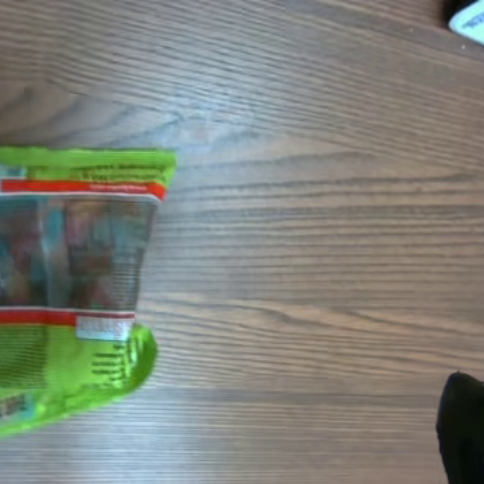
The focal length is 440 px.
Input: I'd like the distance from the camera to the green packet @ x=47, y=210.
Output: Approximately 9.6 inches.
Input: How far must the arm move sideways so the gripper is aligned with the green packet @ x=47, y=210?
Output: 3.3 inches to the left.
